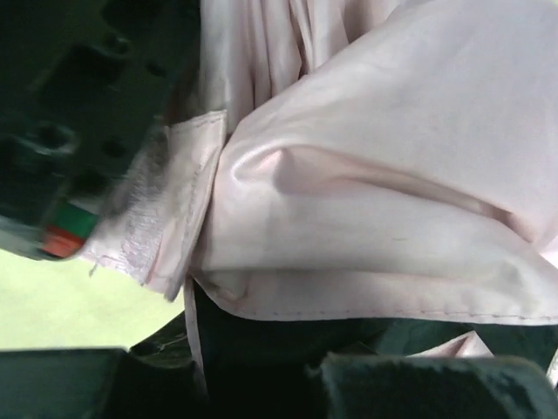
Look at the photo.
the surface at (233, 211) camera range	9.5 centimetres.
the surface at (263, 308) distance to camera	9.7 centimetres.
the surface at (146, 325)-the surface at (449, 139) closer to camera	The surface at (449, 139).
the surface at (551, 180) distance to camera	11.6 centimetres.
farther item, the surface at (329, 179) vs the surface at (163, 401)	The surface at (329, 179).
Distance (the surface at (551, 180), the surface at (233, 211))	10.0 centimetres.
